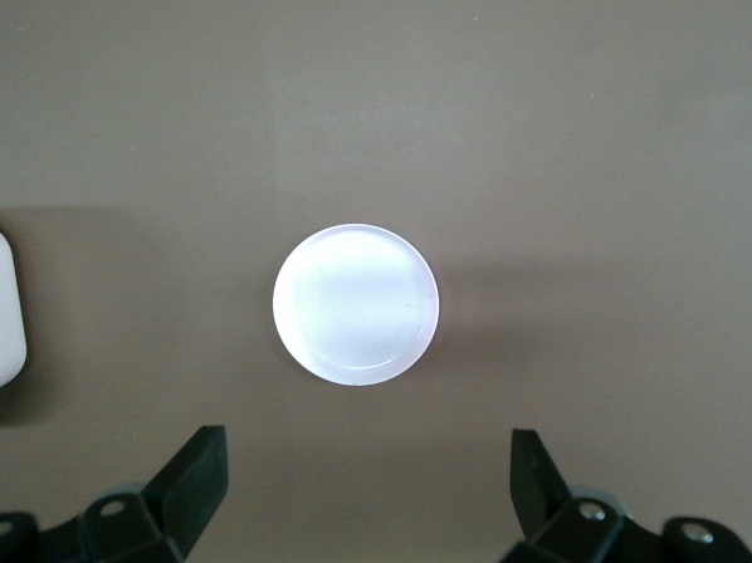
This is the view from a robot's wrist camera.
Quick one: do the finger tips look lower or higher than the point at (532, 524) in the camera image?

higher

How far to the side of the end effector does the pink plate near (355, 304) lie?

left 4.3 cm

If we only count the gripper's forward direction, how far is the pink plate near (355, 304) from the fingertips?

39.3 cm

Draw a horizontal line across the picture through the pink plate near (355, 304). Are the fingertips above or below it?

below

